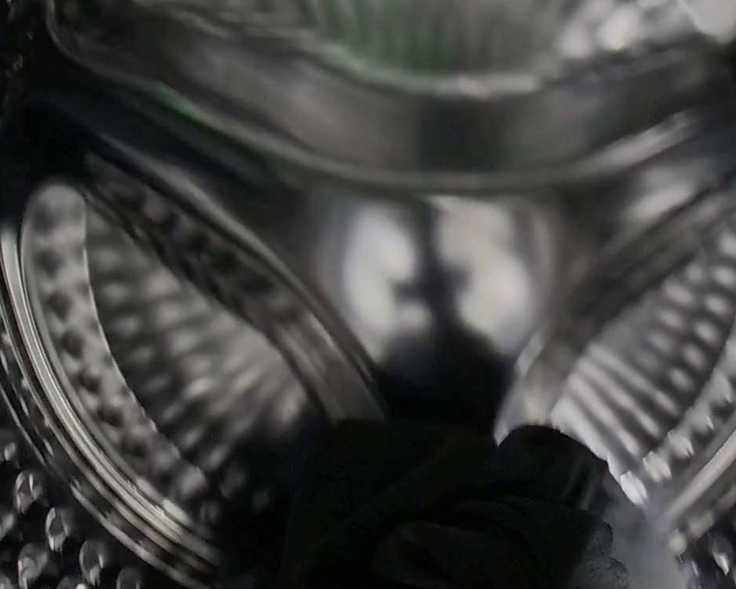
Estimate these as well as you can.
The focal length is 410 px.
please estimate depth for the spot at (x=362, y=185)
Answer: 6.3 inches.
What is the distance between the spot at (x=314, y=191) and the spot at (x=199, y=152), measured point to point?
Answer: 2.0 inches.
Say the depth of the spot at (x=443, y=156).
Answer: 5.9 inches.
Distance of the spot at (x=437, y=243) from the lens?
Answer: 6.2 inches.
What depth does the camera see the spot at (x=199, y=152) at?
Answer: 6.6 inches.
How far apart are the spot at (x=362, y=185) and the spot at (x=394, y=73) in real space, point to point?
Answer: 1.7 inches.
